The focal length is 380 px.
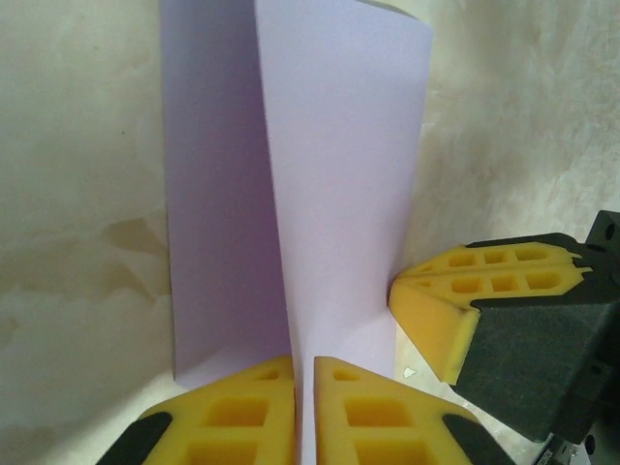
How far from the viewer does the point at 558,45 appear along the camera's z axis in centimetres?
23.0

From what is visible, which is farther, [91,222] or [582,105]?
[582,105]

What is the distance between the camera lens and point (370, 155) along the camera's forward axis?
13.3 cm

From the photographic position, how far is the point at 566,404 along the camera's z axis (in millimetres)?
123

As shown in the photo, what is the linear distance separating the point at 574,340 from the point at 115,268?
127 millimetres

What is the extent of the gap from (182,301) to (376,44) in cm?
10.2

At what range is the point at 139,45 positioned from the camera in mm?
80

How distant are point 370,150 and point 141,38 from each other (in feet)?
0.259

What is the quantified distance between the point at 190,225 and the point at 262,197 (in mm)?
22

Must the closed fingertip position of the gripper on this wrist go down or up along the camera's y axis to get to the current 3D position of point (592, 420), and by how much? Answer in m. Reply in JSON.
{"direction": "down", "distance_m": 0.027}

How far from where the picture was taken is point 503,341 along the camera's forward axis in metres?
0.119

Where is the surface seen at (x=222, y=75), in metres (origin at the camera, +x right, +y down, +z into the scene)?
(-0.020, -0.039, 0.092)

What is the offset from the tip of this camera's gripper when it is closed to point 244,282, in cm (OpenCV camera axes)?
(-1.7, -2.1, 1.2)

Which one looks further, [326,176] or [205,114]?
[326,176]

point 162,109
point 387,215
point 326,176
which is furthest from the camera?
point 387,215

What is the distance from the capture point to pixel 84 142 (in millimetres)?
76

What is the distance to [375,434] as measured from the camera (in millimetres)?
59

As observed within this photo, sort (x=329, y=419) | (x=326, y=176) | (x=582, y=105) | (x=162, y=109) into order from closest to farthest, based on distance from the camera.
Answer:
(x=329, y=419)
(x=162, y=109)
(x=326, y=176)
(x=582, y=105)

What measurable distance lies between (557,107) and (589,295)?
0.190 meters

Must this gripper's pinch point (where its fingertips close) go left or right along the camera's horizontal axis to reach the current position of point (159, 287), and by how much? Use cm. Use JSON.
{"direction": "left", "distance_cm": 3.6}

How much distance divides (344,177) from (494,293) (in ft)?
0.205

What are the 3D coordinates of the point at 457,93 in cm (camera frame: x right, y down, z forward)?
(6.7, -6.2, 16.5)

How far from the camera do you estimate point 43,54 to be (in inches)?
2.73

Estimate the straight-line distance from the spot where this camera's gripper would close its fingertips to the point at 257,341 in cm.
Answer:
2.3

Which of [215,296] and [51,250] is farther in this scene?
[215,296]

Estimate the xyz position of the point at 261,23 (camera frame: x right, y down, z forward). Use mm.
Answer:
(-11, -54, 97)

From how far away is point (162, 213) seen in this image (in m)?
0.089
